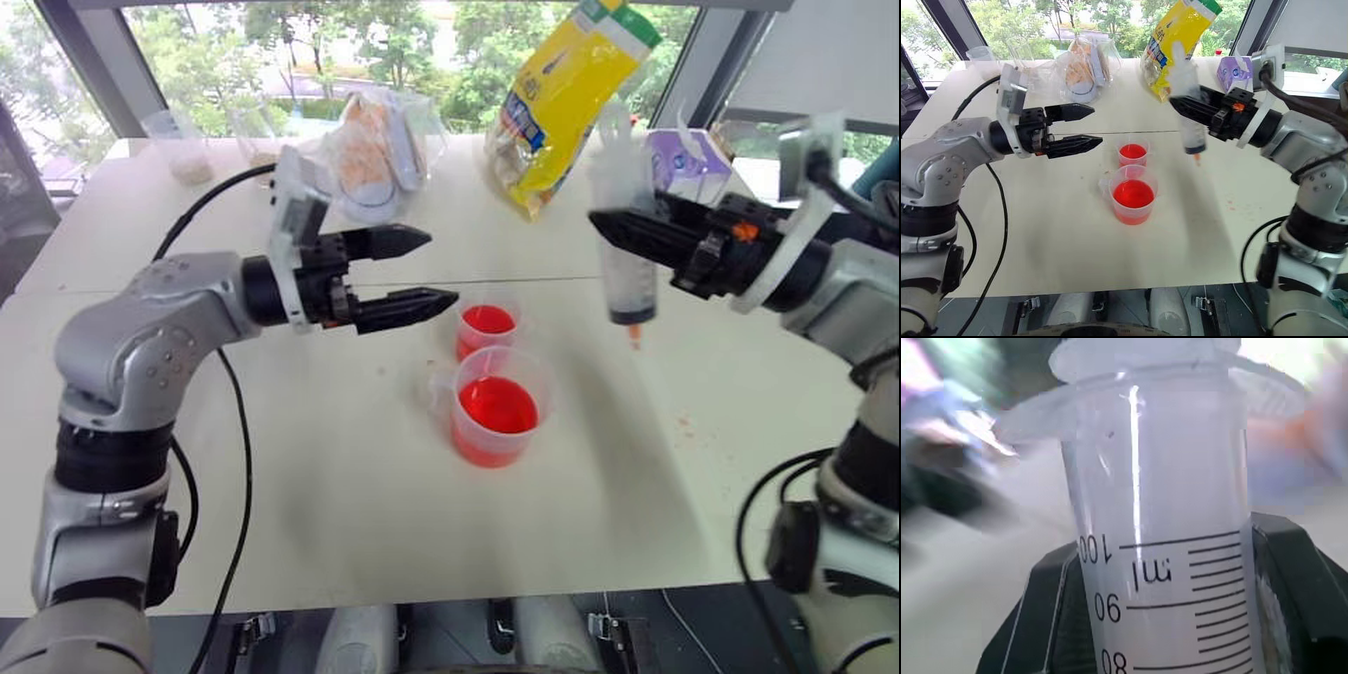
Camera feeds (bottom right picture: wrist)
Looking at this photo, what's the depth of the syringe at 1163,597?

Looking through the camera, the syringe at 1163,597 is about 3.0 inches away.

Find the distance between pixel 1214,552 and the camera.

From where the picture was taken, pixel 1214,552 is about 3.1 inches away.

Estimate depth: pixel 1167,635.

Pixel 1167,635 sits 3.0 inches from the camera.

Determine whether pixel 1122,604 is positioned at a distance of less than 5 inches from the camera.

Yes

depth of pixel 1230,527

The estimated depth of pixel 1230,527 from the camera is 3.1 inches.

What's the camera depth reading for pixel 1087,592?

The camera sees pixel 1087,592 at a depth of 3.2 inches.

